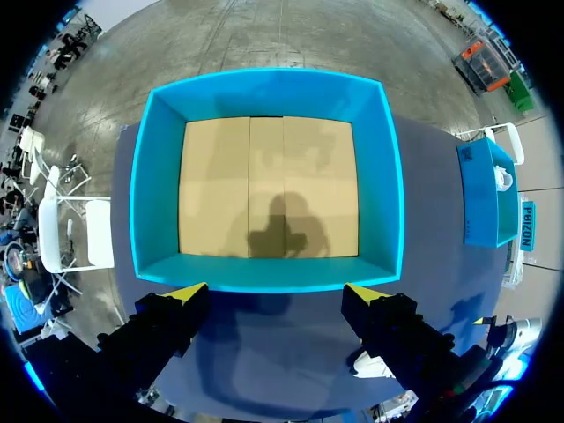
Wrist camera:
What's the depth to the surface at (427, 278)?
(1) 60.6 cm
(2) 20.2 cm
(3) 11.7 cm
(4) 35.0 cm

(4) 35.0 cm

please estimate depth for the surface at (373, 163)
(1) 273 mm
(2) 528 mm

(1) 273 mm

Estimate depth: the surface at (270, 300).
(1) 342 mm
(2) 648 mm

(1) 342 mm

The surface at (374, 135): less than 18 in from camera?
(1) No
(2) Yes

(2) Yes

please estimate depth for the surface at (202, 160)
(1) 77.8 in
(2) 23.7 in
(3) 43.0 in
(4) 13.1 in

(4) 13.1 in

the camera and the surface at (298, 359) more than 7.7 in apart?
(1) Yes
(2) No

(1) Yes

